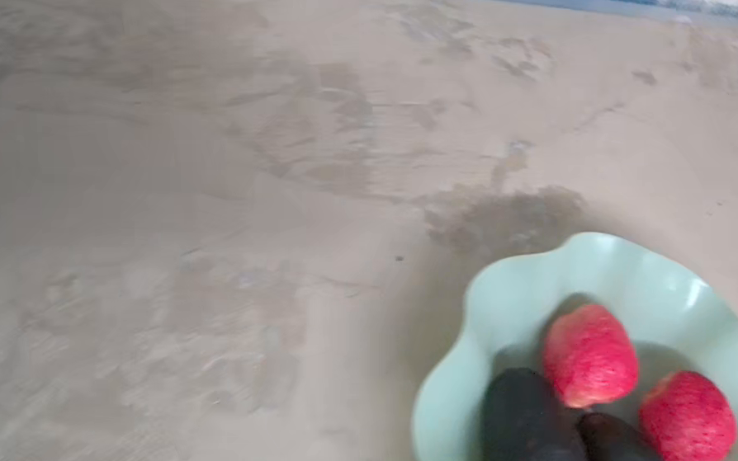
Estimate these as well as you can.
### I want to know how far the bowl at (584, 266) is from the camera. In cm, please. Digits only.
32.4

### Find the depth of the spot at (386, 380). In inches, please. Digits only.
13.2

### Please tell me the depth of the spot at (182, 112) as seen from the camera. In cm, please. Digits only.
38.6

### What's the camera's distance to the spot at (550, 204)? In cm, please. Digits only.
39.5

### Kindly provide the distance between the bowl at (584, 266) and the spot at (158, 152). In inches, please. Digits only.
10.6

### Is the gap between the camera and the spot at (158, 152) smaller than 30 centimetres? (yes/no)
No

